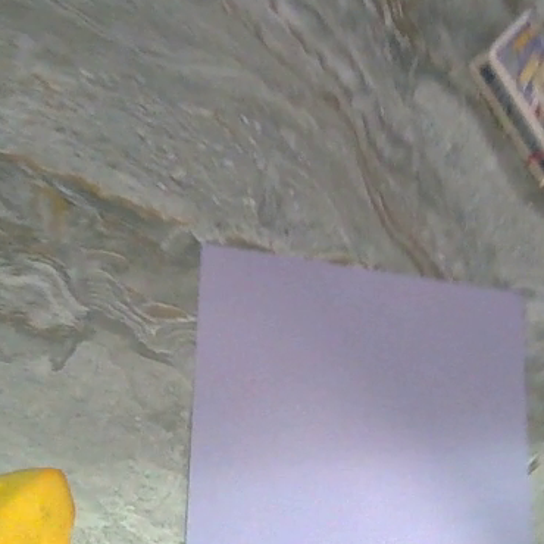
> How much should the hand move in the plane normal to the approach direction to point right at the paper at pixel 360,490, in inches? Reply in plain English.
The sideways and vertical offset from the gripper's axis to the paper at pixel 360,490 is 0.4 inches right and 4.9 inches down.
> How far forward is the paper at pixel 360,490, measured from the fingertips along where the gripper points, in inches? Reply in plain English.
The forward distance from the fingertips along the gripper's pointing direction to the paper at pixel 360,490 is 4.9 inches.
